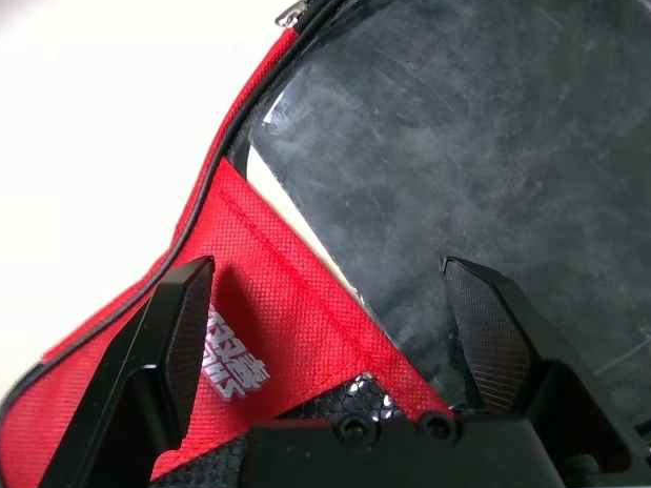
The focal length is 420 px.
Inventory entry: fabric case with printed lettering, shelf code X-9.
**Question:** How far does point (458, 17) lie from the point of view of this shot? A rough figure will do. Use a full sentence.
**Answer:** The camera is separated from point (458, 17) by 5 in.

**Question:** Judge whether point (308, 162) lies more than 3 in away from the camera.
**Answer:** Yes.

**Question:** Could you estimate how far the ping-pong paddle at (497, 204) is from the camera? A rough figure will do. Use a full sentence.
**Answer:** The ping-pong paddle at (497, 204) sits 5 in from the camera.

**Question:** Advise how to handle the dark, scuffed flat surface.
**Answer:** Grip gently; avoid scratching it.

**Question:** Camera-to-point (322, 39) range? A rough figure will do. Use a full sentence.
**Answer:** The depth of point (322, 39) is 6 in.

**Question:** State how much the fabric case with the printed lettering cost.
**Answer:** Can't tell from the photo.

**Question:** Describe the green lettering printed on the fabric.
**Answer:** The lettering on the fabric is white, not green.

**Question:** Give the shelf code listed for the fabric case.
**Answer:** The shelf code listed for the fabric case is X-9.

